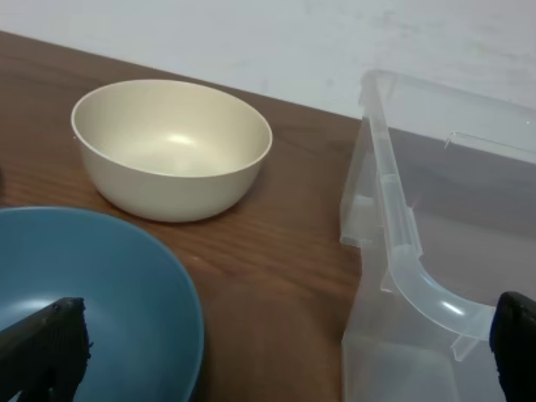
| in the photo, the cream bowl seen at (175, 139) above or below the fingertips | above |
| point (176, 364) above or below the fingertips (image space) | below |
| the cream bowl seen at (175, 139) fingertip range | 366 millimetres |
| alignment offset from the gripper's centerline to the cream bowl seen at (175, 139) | left by 109 millimetres and down by 95 millimetres |
